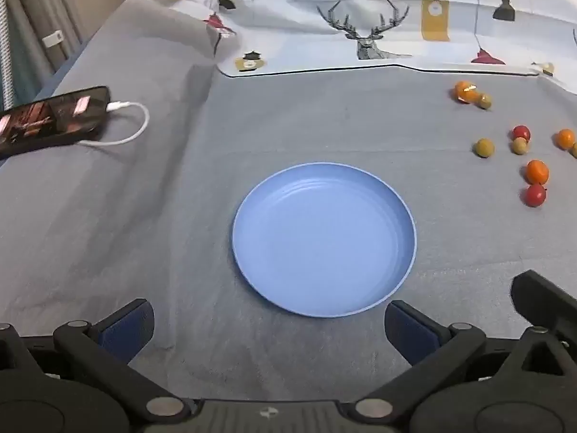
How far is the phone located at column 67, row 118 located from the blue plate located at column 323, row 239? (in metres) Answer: roughly 0.301 metres
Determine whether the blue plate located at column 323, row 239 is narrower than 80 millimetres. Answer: Nope.
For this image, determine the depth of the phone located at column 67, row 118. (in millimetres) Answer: Its depth is about 306 millimetres.
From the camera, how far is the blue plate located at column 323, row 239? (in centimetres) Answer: It's 38.9 centimetres away.
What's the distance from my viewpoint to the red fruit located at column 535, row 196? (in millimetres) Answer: 376 millimetres from the camera.
